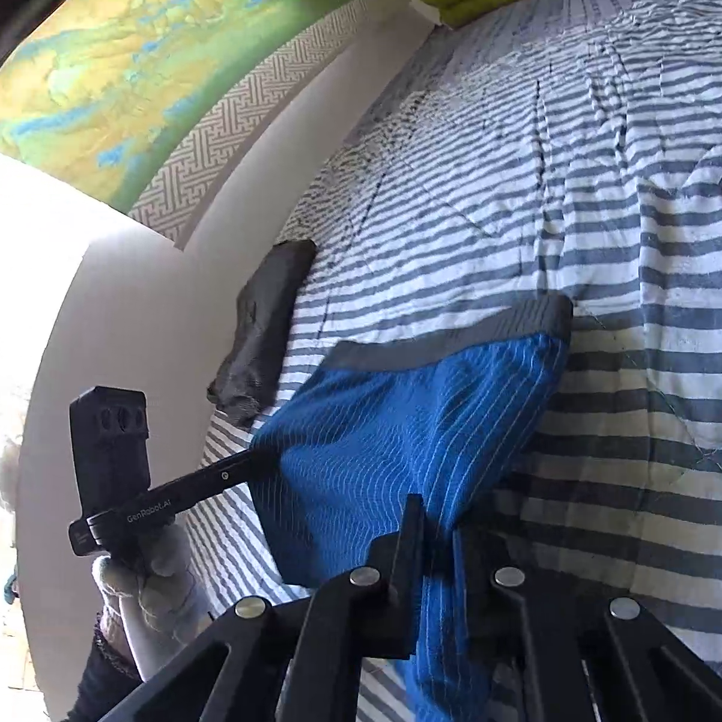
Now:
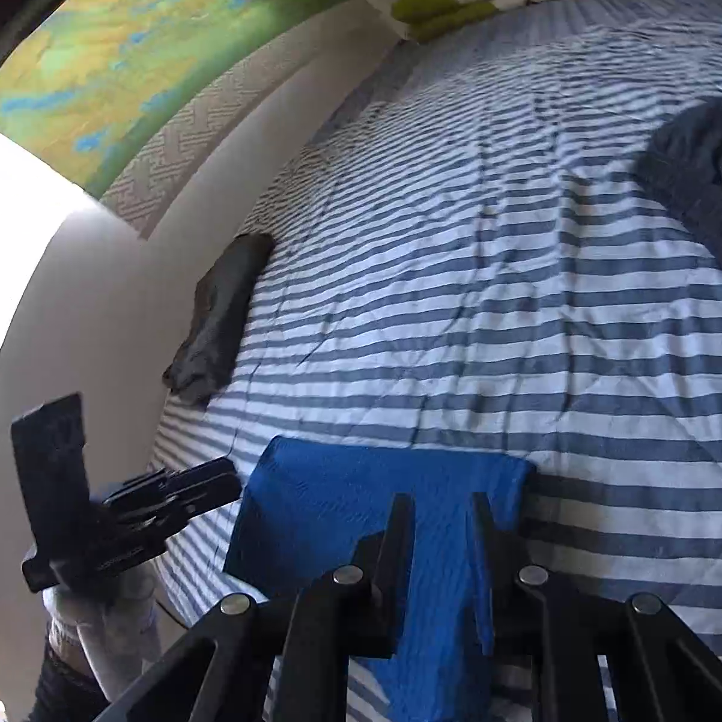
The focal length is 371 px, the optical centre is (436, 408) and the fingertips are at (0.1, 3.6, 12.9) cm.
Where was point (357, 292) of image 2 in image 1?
[403, 320]
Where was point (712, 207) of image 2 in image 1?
out of view
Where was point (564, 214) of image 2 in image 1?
[646, 240]
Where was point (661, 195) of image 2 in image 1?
out of view
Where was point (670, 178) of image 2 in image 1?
out of view
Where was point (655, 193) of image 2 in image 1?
out of view
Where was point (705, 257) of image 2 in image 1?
out of view
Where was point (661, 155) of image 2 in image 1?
out of view
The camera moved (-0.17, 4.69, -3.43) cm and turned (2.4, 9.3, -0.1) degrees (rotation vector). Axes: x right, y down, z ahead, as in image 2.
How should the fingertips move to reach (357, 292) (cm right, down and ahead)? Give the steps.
Same point in image 1: (403, 320)
Lens distortion: too large to triangulate
Depth ≈ 32.1 cm
Right of the camera ≈ -7.3 cm
Down from the camera ≈ -10.6 cm
Offset = (right, down, depth) - fingertips = (-7.3, -10.6, 32.1) - (0.1, 3.6, 12.9) = (-7.4, -14.2, 19.2) cm
Between the fingers? no
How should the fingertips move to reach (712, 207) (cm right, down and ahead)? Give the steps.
Same point in image 1: out of view, so can't triangulate
Depth ≈ 14.0 cm
Right of the camera ≈ 15.3 cm
Down from the camera ≈ -11.1 cm
Offset = (right, down, depth) - fingertips = (15.3, -11.1, 14.0) - (0.1, 3.6, 12.9) = (15.2, -14.7, 1.1) cm
Between the fingers? no
